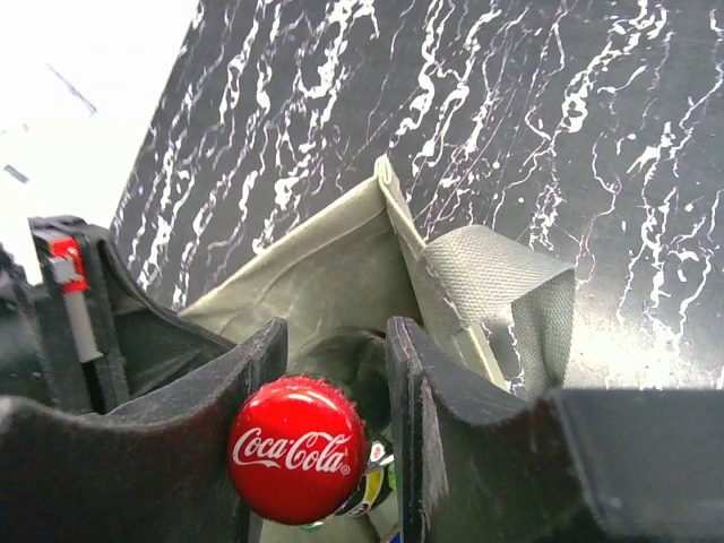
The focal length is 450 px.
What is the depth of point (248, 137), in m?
0.597
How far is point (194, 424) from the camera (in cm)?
5.7
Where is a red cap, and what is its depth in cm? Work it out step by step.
Location: (296, 449)
Opposite edges: (249, 397), (344, 502)
Span in the image = √((344 - 249)² + (502 - 397)²) = 142 px
True span ≈ 2.8 cm
Distance = focal length × true span / span in the image = 450 × 2.8 / 142 = 8.9 cm
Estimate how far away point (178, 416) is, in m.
0.067
